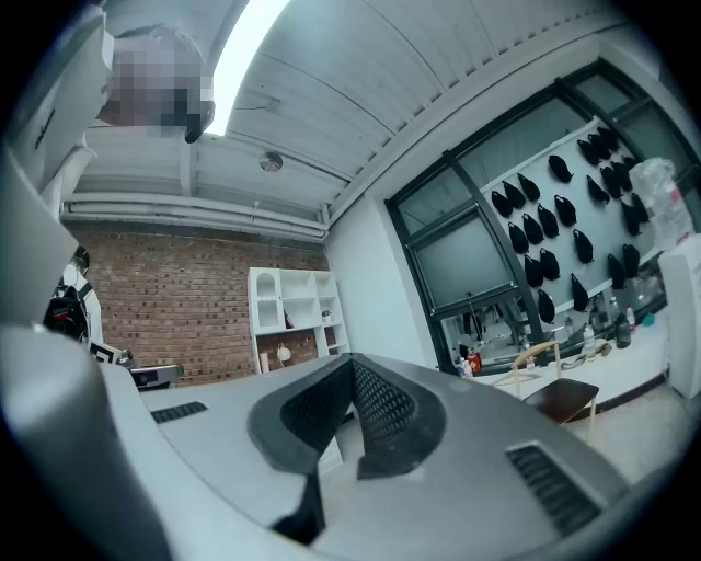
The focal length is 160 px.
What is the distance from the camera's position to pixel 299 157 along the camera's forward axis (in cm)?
152.3

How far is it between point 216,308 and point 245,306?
0.310 m

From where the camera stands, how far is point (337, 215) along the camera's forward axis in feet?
7.468

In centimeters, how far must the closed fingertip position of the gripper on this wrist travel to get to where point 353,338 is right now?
209.0

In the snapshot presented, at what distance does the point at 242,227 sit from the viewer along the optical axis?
1.707 m

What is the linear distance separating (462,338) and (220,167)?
10.237 feet

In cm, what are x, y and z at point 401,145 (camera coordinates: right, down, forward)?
(48.1, -136.8, 145.9)

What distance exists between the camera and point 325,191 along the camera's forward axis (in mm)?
2099

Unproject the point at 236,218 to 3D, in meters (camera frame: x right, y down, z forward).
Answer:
(-1.323, -0.616, 1.543)

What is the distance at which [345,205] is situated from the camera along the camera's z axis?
2.137 metres

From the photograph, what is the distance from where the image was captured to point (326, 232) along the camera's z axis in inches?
91.90

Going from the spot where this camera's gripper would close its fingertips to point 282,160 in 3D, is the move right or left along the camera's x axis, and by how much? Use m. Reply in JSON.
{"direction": "left", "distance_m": 0.613}

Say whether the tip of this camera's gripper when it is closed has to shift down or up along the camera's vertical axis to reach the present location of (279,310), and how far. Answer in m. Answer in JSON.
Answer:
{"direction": "down", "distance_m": 0.300}

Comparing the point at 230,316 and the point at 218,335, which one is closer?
the point at 218,335

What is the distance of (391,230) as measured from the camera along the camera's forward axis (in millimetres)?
1842

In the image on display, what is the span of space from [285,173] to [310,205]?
64.4cm

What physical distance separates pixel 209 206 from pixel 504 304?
9.797ft

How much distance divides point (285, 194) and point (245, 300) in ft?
4.639

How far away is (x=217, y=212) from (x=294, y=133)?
3.763 ft

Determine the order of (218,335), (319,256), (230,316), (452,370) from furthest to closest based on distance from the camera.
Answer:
(319,256) > (230,316) > (218,335) > (452,370)

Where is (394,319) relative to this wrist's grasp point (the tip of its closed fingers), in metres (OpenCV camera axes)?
(0.395, 0.396, 1.487)

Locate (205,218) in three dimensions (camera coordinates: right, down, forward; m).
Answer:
(-1.659, -0.615, 1.399)

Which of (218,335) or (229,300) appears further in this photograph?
(229,300)

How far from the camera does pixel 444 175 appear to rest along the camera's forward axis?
5.276 ft

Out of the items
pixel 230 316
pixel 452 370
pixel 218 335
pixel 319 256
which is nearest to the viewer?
pixel 452 370

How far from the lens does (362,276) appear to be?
78.16 inches

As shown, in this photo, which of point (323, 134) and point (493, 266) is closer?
point (493, 266)
